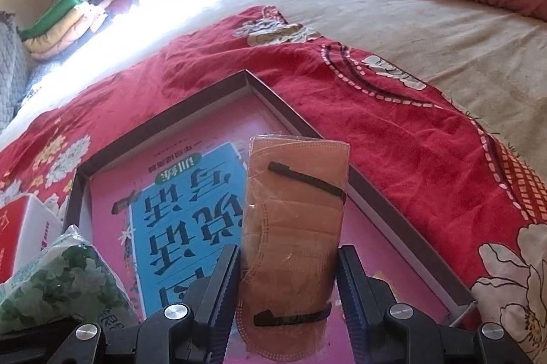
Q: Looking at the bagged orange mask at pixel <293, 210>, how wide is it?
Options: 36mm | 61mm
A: 36mm
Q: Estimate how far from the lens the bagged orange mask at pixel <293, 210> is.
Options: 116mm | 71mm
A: 116mm
